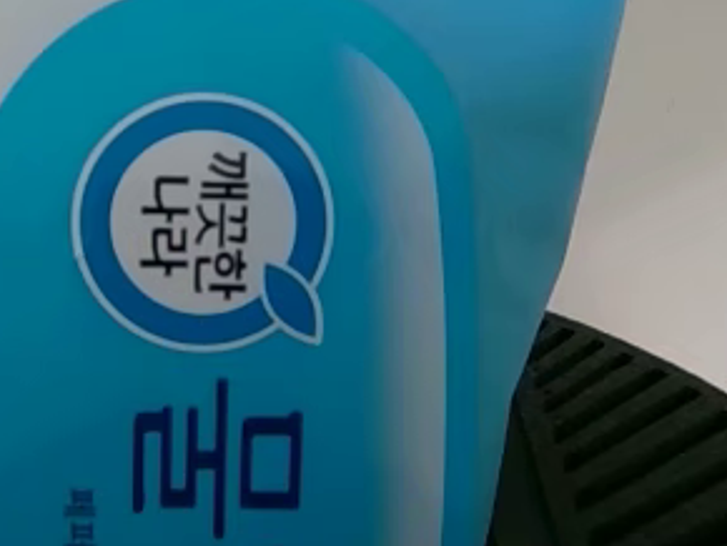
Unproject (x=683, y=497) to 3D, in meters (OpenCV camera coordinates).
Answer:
(0.027, 0.019, 0.087)

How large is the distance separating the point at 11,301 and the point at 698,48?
119 mm

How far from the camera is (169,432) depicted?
0.08 metres

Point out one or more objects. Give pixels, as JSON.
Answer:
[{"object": "wet wipes pack", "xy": [196, 254]}]

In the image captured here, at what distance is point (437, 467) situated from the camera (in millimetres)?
84

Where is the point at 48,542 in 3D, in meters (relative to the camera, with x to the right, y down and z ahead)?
(-0.026, 0.022, 0.079)

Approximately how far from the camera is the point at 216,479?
7.9 cm

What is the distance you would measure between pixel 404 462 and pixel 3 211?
0.126 feet

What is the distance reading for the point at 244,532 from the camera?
80 mm

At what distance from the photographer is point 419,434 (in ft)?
0.27

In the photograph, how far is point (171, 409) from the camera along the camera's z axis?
7.8 centimetres

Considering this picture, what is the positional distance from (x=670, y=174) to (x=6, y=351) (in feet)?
0.38

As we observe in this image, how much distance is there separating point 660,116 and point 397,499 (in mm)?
96

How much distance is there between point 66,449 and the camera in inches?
3.06

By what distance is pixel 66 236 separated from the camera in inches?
2.97
